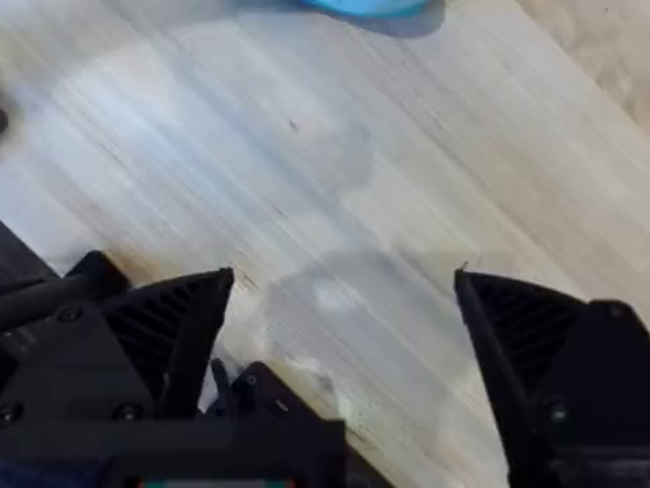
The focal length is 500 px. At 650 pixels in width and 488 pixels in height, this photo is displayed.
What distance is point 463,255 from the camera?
0.43 metres

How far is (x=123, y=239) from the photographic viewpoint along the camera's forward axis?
0.44 m

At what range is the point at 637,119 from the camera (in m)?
0.42

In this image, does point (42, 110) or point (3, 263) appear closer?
point (42, 110)

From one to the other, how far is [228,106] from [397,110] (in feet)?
0.48

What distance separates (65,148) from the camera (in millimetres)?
440

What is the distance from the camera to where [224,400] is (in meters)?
0.43

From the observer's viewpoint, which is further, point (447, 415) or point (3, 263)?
point (3, 263)

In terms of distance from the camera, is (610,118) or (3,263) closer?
(610,118)

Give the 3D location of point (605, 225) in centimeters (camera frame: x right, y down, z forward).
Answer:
(24.8, -1.6, 42.9)

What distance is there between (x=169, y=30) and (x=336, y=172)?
0.19 m

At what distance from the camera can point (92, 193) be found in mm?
442

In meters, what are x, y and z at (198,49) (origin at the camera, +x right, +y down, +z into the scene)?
(-0.110, -0.170, 0.432)

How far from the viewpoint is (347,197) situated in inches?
17.11

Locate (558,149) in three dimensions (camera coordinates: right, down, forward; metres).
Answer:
(0.205, -0.083, 0.427)

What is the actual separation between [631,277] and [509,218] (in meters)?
0.12

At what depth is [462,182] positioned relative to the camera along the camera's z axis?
1.414 ft

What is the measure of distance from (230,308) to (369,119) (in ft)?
0.68

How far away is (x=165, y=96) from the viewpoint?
43.5 centimetres

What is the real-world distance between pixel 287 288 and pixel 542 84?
0.936 feet

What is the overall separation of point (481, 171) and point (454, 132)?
0.04 m
